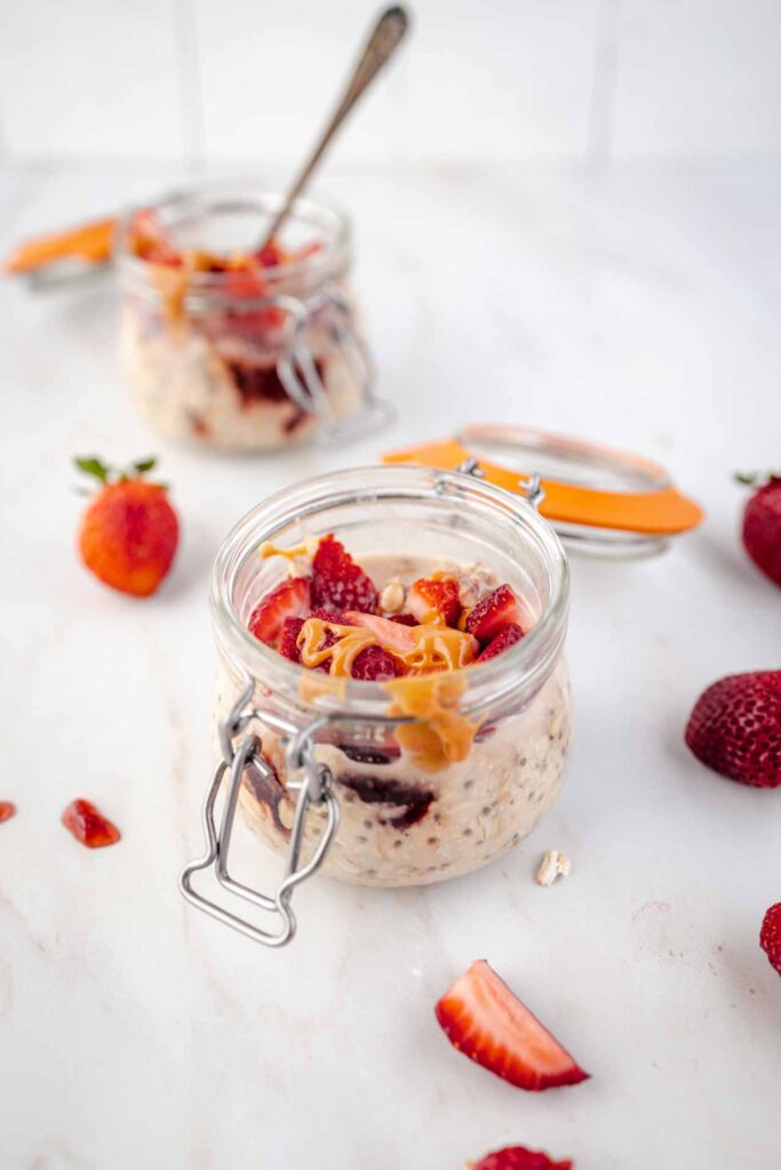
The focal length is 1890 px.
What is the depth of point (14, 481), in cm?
66.5
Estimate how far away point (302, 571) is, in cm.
51.7
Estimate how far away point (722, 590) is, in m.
0.601
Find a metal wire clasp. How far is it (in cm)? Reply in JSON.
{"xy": [222, 835], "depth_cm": 46.3}
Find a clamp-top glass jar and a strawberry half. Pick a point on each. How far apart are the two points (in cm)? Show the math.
Clamp-top glass jar: at (400, 719), depth ≈ 45.1 cm
Strawberry half: at (502, 1032), depth ≈ 45.5 cm
Offset across the image ≈ 8.0 cm
Depth offset = 45.5 − 45.1 = 0.4 cm
Straight-line distance = √(offset across the image² + depth offset²) = √(8.0² + 0.4²) = 8.0 cm
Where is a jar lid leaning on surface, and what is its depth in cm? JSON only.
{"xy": [573, 485], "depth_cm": 57.3}
